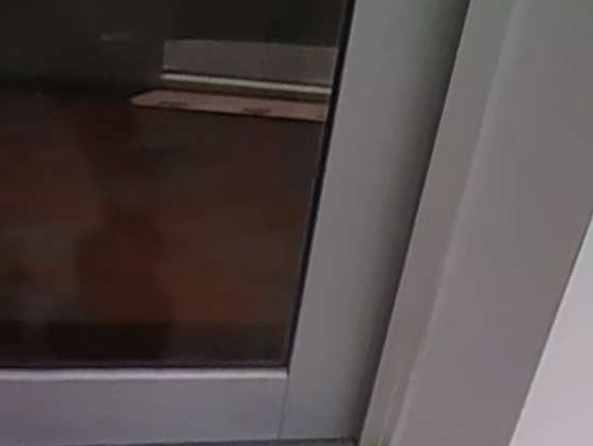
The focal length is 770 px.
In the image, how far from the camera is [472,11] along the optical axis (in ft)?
1.240

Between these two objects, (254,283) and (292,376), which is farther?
(254,283)

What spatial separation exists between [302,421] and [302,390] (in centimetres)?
2.8

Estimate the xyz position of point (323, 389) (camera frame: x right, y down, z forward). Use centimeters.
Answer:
(1.9, 11.7, 53.6)

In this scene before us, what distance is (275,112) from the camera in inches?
68.03

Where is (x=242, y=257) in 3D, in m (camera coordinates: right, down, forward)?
(-0.128, 0.081, 1.803)

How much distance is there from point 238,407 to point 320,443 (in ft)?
0.239

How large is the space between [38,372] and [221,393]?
0.120m

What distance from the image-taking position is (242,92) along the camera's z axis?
5.959ft

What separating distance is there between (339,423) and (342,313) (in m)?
0.092

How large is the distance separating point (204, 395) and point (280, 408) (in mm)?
56

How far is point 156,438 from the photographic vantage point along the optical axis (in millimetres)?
526

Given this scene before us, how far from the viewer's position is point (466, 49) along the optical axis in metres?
0.387

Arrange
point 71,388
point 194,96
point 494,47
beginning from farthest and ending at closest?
1. point 194,96
2. point 71,388
3. point 494,47

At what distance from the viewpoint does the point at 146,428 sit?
1.712ft

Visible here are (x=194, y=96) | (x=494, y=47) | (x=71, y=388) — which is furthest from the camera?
(x=194, y=96)

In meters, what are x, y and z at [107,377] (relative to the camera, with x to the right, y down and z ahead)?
(-0.125, 0.102, 0.500)

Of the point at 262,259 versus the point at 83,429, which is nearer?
the point at 83,429

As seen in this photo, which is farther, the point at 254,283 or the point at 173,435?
the point at 254,283

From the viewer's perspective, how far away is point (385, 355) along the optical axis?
1.654 ft

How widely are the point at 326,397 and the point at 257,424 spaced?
0.171ft

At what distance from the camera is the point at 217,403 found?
523 millimetres

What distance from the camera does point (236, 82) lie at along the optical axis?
5.885 ft
